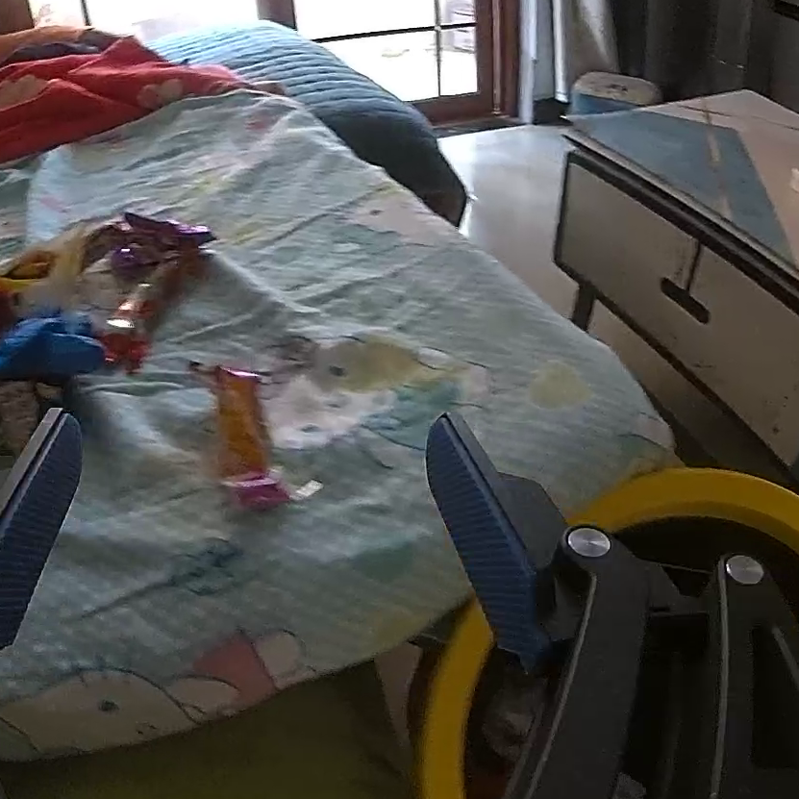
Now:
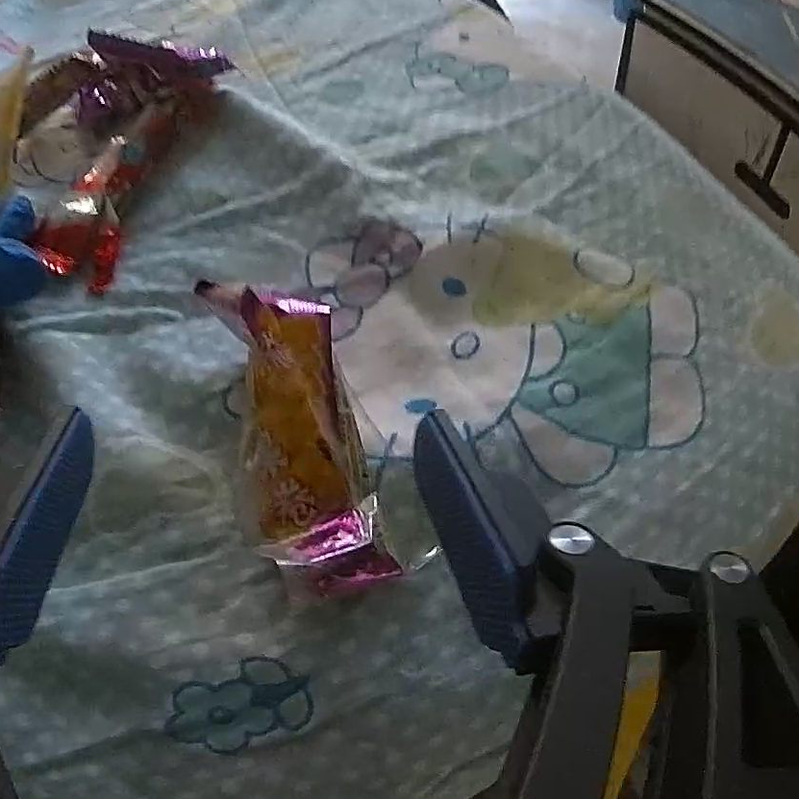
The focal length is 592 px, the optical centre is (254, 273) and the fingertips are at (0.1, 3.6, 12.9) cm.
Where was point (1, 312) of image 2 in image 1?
[75, 380]
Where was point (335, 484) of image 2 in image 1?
[256, 455]
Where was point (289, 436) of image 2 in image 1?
[233, 431]
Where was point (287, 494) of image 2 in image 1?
[232, 459]
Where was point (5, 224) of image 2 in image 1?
[77, 329]
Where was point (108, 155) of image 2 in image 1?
[137, 293]
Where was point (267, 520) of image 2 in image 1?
[222, 472]
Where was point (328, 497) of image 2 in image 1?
[252, 462]
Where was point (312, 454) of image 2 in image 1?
[244, 440]
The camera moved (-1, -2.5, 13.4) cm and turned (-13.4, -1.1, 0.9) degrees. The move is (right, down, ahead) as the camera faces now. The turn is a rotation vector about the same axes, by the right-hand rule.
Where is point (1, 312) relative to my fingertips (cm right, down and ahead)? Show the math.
Match in image 1: (75, 380)
Lens distortion: large, but it has little effect on this depth
Corrected for the turn = (75, 380) rotated by (13.4, 1.1, -0.9) degrees = (91, 243)
Disparity in x = 91 − 1 = 90 px
Pixels from centre = 91 − 254 = -163 px
Depth = (focal length × move right − pixels from centre × move ahead) ÷ disparity = (592 × (-1) − (-163) × 13.4) ÷ 90 = (-592 − (-2184.2)) ÷ 90 = 1592.2 ÷ 90 = 17.7 cm
Right of the camera ≈ -8.1 cm
Down from the camera ≈ 1.3 cm
From the fingertips = (right, down, depth) − fingertips = (-8.1, 1.3, 17.7) − (0.1, 3.6, 12.9) = (-8.2, -2.3, 4.8) cm
Between the fingers? no
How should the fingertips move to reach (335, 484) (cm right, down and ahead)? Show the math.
Match in image 1: (256, 455)
Lens distortion: small
Corrected for the turn = (256, 455) rotated by (13.4, 1.1, -0.9) degrees = (269, 311)
Disparity in y = 311 − 484 = -173 px
Pixels from centre = 311 − 273 = 38 px
Depth = (focal length × move down − pixels from centre × move ahead) ÷ disparity = (592 × (-2.5) − 38 × 13.4) ÷ (-173) = (-1480 − 509.2) ÷ (-173) = -1989.2 ÷ (-173) = 11.5 cm
Right of the camera ≈ 1.6 cm
Down from the camera ≈ 4.3 cm
From the fingertips = (right, down, depth) − fingertips = (1.6, 4.3, 11.5) − (0.1, 3.6, 12.9) = (1.5, 0.7, -1.4) cm
Between the fingers? yes
